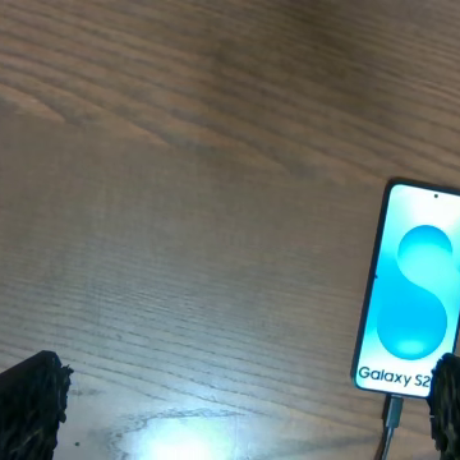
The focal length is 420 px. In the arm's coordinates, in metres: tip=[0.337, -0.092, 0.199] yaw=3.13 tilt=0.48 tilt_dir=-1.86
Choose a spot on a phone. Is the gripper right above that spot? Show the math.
Phone: at (429, 212)
Where the gripper would land: (209, 277)
Offset right in the image ~ 0.161 m
Offset up in the image ~ 0.050 m
Image right, in the arm's axes = (cos(yaw), sin(yaw)) = (cos(3.13), sin(3.13)) = (-1.000, 0.012)
Image up, in the arm's axes = (-sin(yaw), cos(yaw)) = (-0.012, -1.000)
Move = offset right * image right + offset up * image up = 0.161 * (-1.000, 0.012) + 0.050 * (-0.012, -1.000) = (-0.162, -0.048) m
New position = tip + move = (0.337, -0.092) + (-0.162, -0.048) = (0.175, -0.140) m
Distance to move = sqrt((-0.162)**2 + (-0.048)**2) = 0.169 m
Lined up (within 0.02 m)? 0.169 >= 0.02, so no
